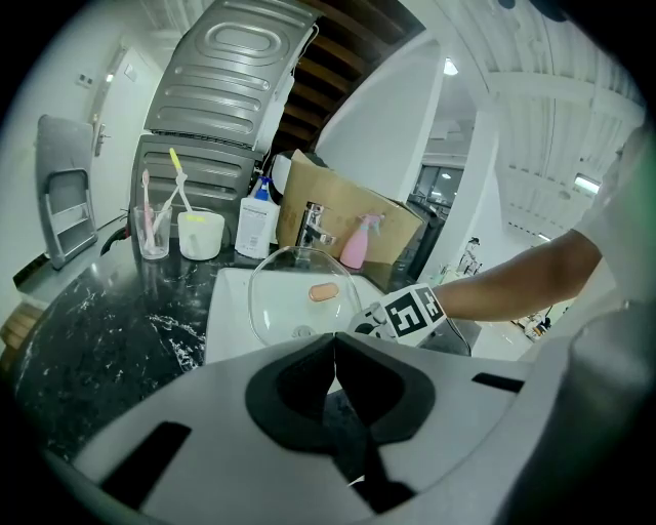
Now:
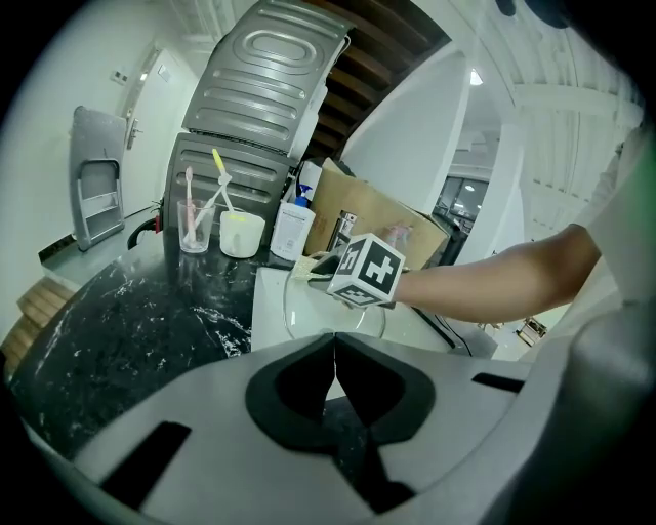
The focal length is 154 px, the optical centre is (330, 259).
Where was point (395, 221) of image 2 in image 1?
[366, 210]
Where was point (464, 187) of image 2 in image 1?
[441, 175]
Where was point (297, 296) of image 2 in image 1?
[267, 296]
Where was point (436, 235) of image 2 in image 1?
[411, 222]
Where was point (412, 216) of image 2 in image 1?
[385, 204]
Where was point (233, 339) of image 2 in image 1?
[185, 347]
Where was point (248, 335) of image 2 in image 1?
[201, 342]
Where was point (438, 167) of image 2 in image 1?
[410, 156]
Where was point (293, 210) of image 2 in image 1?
[254, 205]
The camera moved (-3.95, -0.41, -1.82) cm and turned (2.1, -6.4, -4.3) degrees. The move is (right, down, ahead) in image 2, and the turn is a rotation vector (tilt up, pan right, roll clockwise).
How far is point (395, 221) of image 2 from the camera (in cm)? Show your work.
Match in image 1: (366, 210)
Lens distortion: small
Corrected for the turn = (366, 210) rotated by (-2.1, 6.4, 4.3) degrees = (388, 218)
Parallax in x = 388 - 395 = -7 px, too small to triangulate
Depth by eye ≈ 54.0 cm
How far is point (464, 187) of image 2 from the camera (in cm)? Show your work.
Match in image 1: (441, 175)
Lens distortion: too large to triangulate
Depth by eye ≈ 408.2 cm
